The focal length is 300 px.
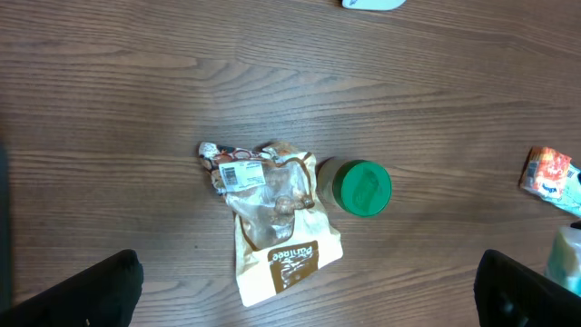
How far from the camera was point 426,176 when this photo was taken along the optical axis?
0.459 metres

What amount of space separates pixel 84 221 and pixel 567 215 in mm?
783

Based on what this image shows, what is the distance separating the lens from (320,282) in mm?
431

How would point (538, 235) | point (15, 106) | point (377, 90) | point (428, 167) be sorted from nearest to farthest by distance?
point (15, 106), point (377, 90), point (428, 167), point (538, 235)

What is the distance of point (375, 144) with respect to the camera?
43.3cm

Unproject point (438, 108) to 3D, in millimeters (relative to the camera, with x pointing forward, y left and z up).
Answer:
(454, -226, 86)

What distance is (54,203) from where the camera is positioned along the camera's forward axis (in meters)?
0.340

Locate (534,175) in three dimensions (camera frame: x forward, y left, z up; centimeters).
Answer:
(48.7, -40.5, -1.9)

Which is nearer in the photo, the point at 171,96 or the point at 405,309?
the point at 171,96

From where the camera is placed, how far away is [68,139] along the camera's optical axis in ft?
1.107

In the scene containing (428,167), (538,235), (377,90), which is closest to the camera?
(377,90)

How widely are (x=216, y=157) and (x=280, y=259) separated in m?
0.156

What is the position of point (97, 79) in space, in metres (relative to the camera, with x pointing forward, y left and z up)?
(0.339, 0.225, 0.098)

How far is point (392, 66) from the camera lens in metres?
0.429

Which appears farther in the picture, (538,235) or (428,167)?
(538,235)

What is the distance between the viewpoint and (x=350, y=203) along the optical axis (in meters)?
0.338

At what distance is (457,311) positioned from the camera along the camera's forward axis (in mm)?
497

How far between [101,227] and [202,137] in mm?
163

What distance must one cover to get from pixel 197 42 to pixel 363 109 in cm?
23.9

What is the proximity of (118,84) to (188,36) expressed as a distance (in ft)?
0.330

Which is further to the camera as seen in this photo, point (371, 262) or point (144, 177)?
point (371, 262)

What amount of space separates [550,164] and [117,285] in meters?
0.623

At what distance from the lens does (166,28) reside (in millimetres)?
352
